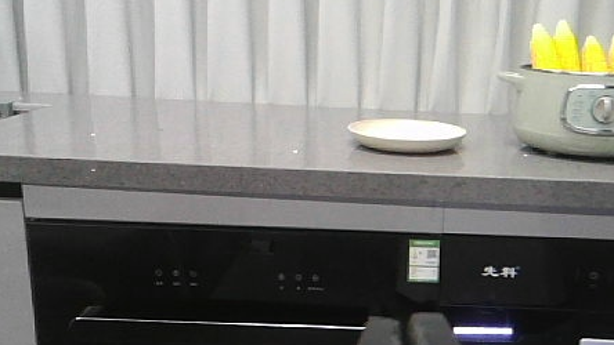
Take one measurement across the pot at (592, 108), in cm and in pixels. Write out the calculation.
True size ≈ 12.4 cm
Opposite edges: (591, 155), (594, 72)
Apparent size = sqrt((594 - 591)^2 + (155 - 72)^2) = 83 px
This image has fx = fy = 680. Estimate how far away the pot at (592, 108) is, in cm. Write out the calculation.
Distance = focal length * true size / apparent size = 680 * 12.4 / 83 = 101.6 cm
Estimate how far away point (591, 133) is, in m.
1.026
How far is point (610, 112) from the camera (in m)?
1.012
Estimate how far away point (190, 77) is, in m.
1.551
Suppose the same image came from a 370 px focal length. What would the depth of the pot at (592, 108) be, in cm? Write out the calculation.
Distance = focal length * true size / apparent size = 370 * 12.4 / 83 = 55.3 cm
